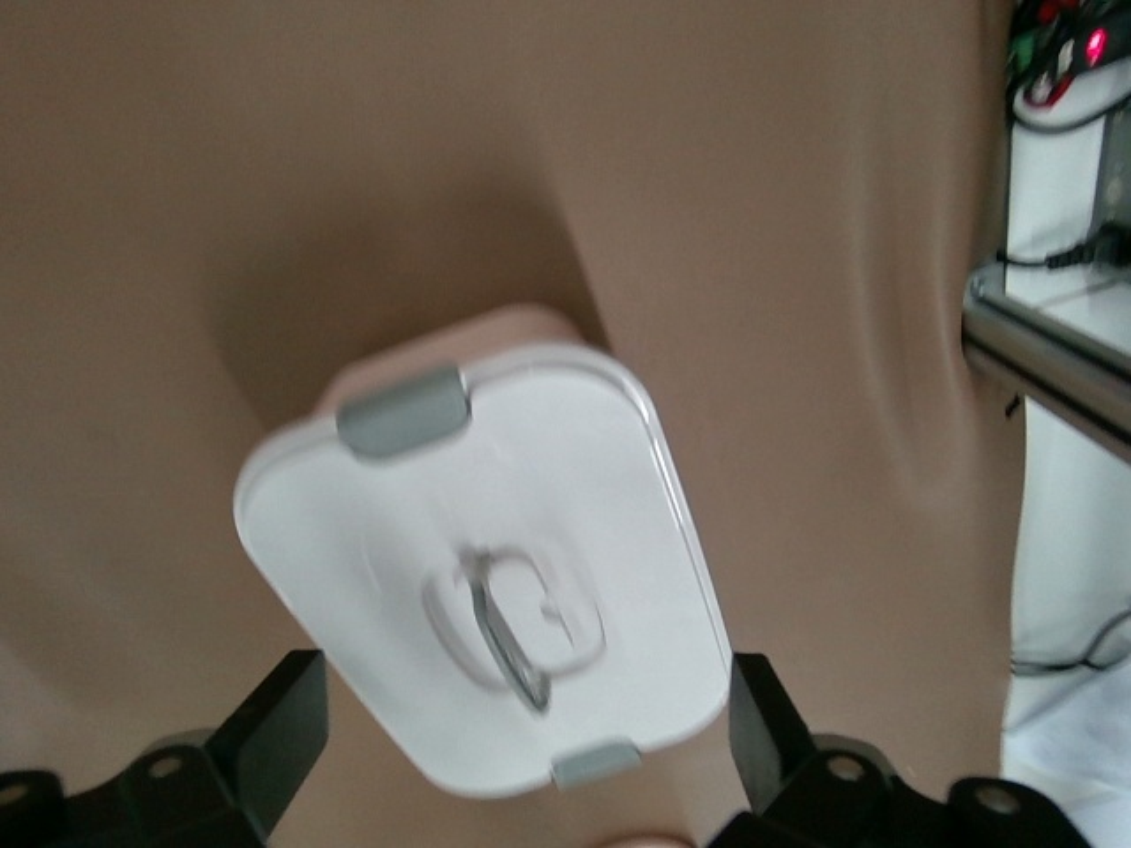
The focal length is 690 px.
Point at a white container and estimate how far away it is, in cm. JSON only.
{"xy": [472, 530], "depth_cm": 38.5}
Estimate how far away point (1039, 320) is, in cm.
47.2
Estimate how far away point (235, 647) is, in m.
0.607
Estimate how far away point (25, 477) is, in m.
0.500
